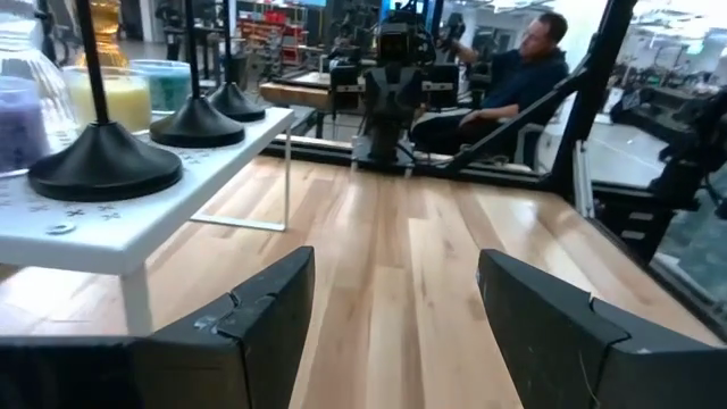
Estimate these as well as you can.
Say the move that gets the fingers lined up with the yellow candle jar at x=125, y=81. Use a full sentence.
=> To aim the arm at the yellow candle jar at x=125, y=81, jog it 19.8cm left and 5.1cm up.
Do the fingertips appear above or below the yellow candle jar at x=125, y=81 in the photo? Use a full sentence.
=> The fingertips appear below the yellow candle jar at x=125, y=81 in the photo.
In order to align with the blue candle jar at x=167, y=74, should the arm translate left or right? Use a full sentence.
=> Relative to my fingers, the blue candle jar at x=167, y=74 is on my left.
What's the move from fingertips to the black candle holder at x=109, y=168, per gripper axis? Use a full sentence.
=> The fingertips will meet the black candle holder at x=109, y=168 after a gripper-frame move of 14.3cm left, 1.0cm up and 8.6cm forward.
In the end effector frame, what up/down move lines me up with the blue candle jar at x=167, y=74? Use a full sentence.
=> In end-effector coordinates, the vertical delta from the gripper's pointing axis to the blue candle jar at x=167, y=74 is 5.6cm up.
